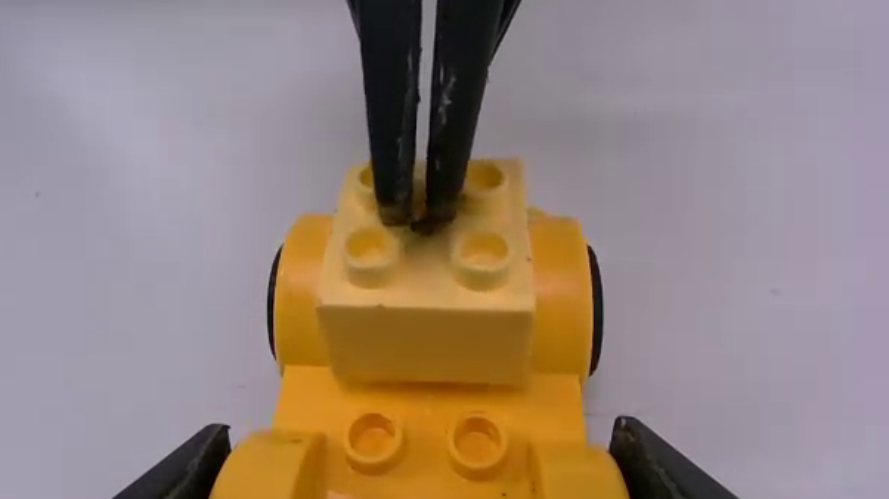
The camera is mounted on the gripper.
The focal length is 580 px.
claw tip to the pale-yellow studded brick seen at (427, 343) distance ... 2.2 centimetres.
